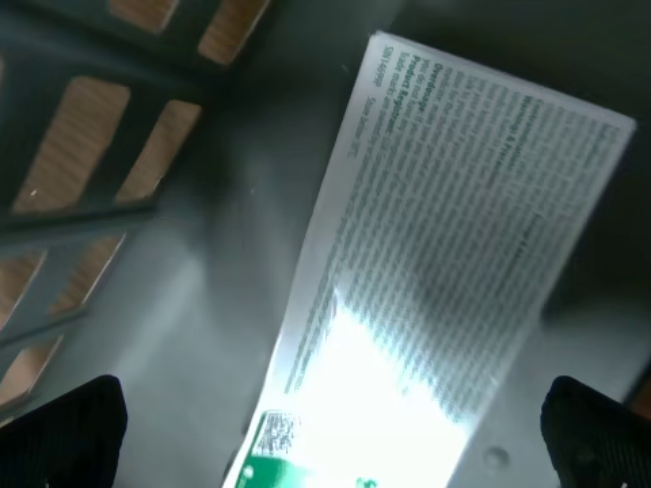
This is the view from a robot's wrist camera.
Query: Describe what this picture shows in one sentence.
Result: A white package covered in small printed text, with a green area and a bright glare at one end, lies in a dark slotted container between two black gripper fingers.
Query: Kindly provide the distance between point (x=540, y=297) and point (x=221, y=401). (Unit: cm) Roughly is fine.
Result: 10
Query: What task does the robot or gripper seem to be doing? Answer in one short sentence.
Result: It seems to be reaching into a dark container to pick up a white packaged item.
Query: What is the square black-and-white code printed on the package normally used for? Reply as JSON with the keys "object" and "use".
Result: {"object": "square printed code", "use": "being scanned by a camera or reader to get information"}
